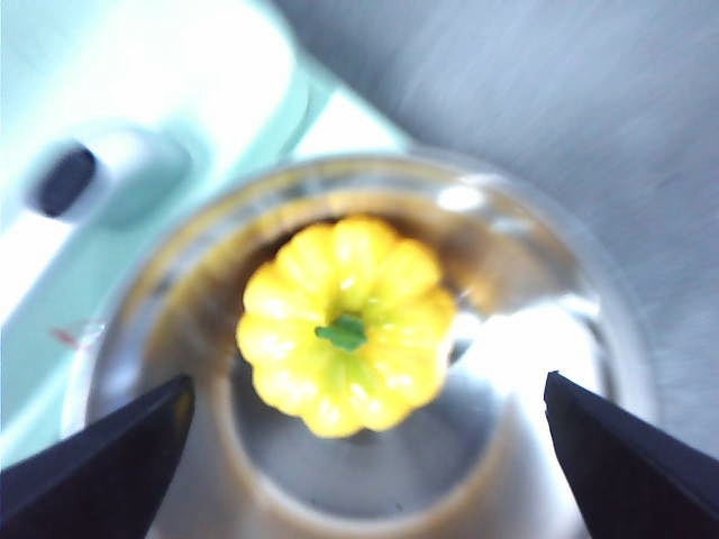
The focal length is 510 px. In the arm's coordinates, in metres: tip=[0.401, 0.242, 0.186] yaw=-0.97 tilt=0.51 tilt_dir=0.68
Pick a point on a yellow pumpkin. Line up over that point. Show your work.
Yellow pumpkin: at (345, 326)
Where the gripper would land: (376, 375)
Gap right in the picture ≈ -0.010 m
Gap up in the picture ≈ 0.016 m
Picture right, in the arm's axes = (cos(yaw), sin(yaw)) = (cos(-0.97), sin(-0.97)) = (0.565, -0.825)
Picture up, in the arm's axes = (-sin(yaw), cos(yaw)) = (0.825, 0.565)
Move = gap right · picture right + gap up · picture up = -0.010 · (0.565, -0.825) + 0.016 · (0.825, 0.565) = (0.008, 0.017) m
Target = tip + move = (0.401, 0.242) + (0.008, 0.017) = (0.409, 0.259) m
Distance to move = √(0.008² + 0.017²) = 0.019 m
Lined up to begin with (within 0.02 m)? 0.019 < 0.02, so yes
